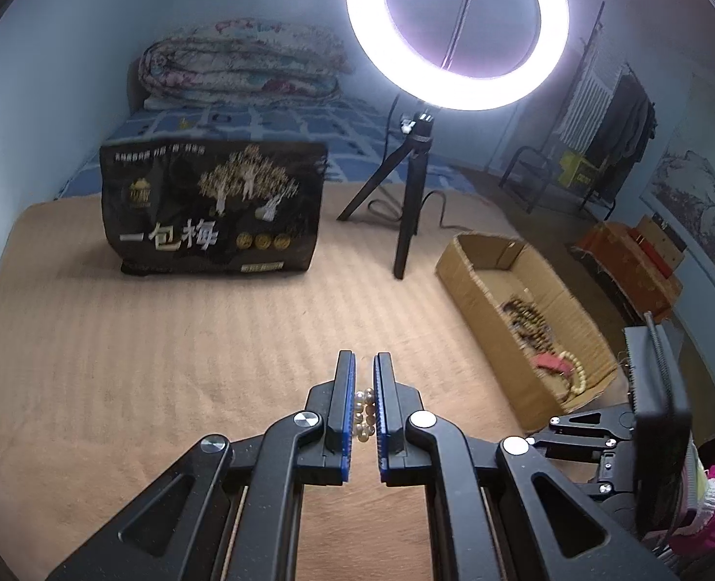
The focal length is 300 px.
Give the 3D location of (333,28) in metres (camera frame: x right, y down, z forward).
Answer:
(-0.085, -0.880, 0.719)

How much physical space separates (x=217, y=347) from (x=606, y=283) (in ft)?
6.096

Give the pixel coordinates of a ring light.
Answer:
[458,41]

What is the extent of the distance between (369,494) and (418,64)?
0.395 m

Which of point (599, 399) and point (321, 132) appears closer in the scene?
point (599, 399)

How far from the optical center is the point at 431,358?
0.991 ft

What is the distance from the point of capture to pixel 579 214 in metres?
2.192

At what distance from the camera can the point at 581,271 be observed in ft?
4.404

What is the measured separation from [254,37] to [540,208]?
2.054 meters

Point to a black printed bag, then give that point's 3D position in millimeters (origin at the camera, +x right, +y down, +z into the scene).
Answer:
(214, 216), at (-142, -73, 268)

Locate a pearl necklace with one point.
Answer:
(364, 416)

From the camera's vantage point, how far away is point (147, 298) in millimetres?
258

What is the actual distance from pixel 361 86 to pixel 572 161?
1553mm

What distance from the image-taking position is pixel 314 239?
12.27 inches

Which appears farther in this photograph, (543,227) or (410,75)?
(543,227)

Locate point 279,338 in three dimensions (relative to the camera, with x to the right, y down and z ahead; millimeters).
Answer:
(-74, 45, 275)

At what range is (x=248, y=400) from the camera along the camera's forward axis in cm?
22.5

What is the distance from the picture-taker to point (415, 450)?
0.073 metres

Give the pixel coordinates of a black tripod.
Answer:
(409, 221)

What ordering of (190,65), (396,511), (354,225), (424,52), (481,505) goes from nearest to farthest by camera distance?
1. (481,505)
2. (396,511)
3. (424,52)
4. (354,225)
5. (190,65)

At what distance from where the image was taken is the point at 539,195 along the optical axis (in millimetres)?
1569
